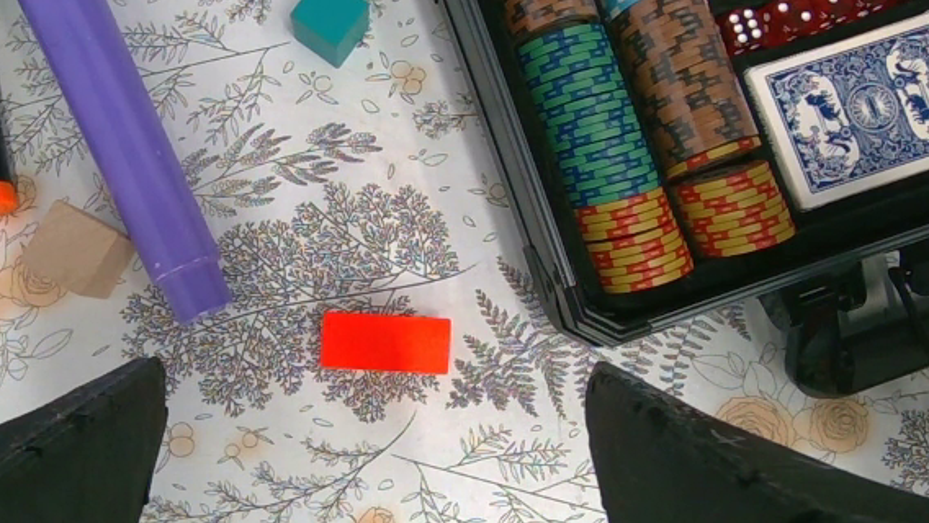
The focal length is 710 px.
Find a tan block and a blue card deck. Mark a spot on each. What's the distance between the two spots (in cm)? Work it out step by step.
Tan block: at (79, 252), depth ~ 28.5 cm
Blue card deck: at (869, 113), depth ~ 29.8 cm
Difference across the image ~ 33.8 cm
Depth difference = 29.8 - 28.5 = 1.3 cm
Straight-line distance = sqrt(difference across the image**2 + depth difference**2) = sqrt(33.8**2 + 1.3**2) = 33.8 cm
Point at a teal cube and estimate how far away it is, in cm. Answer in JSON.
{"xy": [331, 17], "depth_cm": 30.0}
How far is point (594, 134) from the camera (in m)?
0.277
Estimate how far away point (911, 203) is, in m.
0.284
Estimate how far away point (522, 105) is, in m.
0.289
